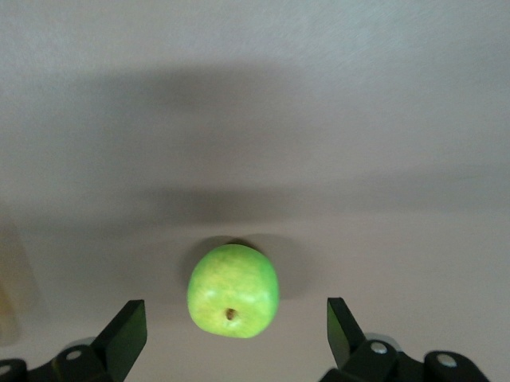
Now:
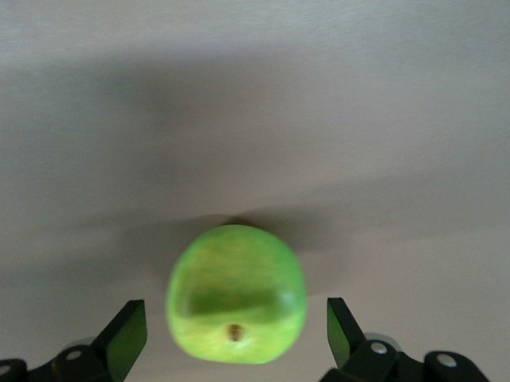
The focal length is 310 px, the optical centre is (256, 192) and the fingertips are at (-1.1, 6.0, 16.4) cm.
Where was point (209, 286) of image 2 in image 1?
[216, 282]
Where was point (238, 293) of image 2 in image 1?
[234, 289]
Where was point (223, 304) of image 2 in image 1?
[224, 294]
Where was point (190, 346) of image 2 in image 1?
[199, 321]
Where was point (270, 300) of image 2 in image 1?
[254, 295]
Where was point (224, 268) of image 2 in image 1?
[226, 272]
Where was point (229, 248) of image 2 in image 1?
[230, 260]
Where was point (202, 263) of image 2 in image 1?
[212, 267]
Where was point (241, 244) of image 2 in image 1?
[238, 258]
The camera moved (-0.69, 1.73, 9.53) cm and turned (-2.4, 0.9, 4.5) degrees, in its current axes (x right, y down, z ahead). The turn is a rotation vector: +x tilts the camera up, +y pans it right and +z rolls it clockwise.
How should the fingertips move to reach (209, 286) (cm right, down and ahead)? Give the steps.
Match in image 1: (216, 282)
Lens distortion: small, but the parallax is too slight for a reliable depth
Estimated depth ≈ 15.8 cm
Right of the camera = (x - centre x) × depth / focal length = (209 - 256) × 15.8 / 310 = -2.4 cm
Down from the camera = (y - centre y) × depth / focal length = (286 - 192) × 15.8 / 310 = 4.8 cm
Offset = (right, down, depth) - fingertips = (-2.4, 4.8, 15.8) - (-1.1, 6.0, 16.4) = (-1.3, -1.2, -0.6) cm
Between the fingers? maybe
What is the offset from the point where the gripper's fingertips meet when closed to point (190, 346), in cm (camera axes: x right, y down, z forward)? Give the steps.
Match in image 1: (199, 321)
Lens distortion: small
Without the rotation = (199, 321) rotated by (2.4, -0.9, -4.5) degrees = (205, 311)
Shift in y = 311 - 346 = -35 px
Pixels from centre = 311 - 192 = 119 px
Depth = (focal length × move down - pixels from centre × move ahead) / shift = (310 × 1.73 - 119 × 9.53) / (-35) = (536.3 - 1134.07) / (-35) = -597.77 / (-35) = 17.1 cm
Right of the camera ≈ -3.7 cm
Down from the camera ≈ 8.7 cm
Offset = (right, down, depth) - fingertips = (-3.7, 8.7, 17.1) - (-1.1, 6.0, 16.4) = (-2.6, 2.7, 0.7) cm
Between the fingers? no
